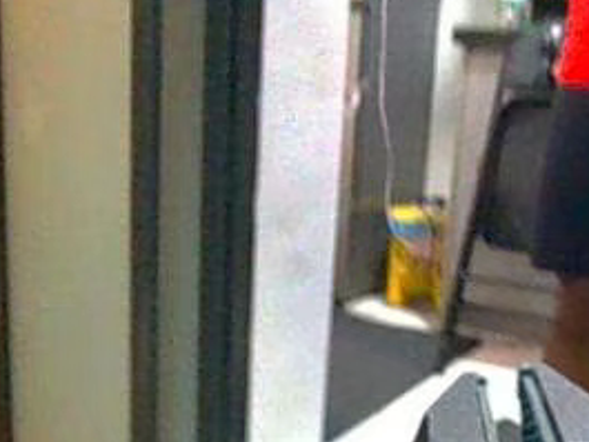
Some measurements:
Work out how far pixel <247, 280> is from the camera's viewpoint.
(A) 63.5 cm
(B) 110.4 cm
(B) 110.4 cm
What distance separates pixel <205, 176> from the camera?
(A) 180.0 cm
(B) 61.3 cm
(C) 105.0 cm
(C) 105.0 cm
How far off is pixel <576, 405> from whoever took this picture?
(A) 13.3 cm
(B) 27.4 cm
(C) 9.3 cm
(D) 19.1 cm
(C) 9.3 cm
I need to know which of pixel <334, 23> and pixel <156, 252> is farther from the camera.
(A) pixel <156, 252>
(B) pixel <334, 23>
(B) pixel <334, 23>
